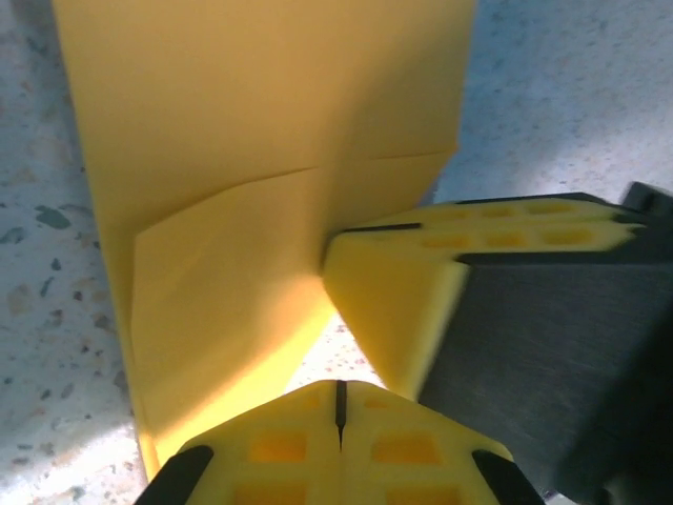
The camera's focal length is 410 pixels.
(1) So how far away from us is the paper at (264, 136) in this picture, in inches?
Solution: 3.3in.
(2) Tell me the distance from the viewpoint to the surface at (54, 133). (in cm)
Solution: 6.2cm.
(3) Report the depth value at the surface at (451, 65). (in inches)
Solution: 4.3in.
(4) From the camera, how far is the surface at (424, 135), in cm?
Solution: 11.3cm.
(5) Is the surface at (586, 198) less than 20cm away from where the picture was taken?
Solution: Yes.
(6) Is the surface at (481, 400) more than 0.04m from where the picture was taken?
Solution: Yes.
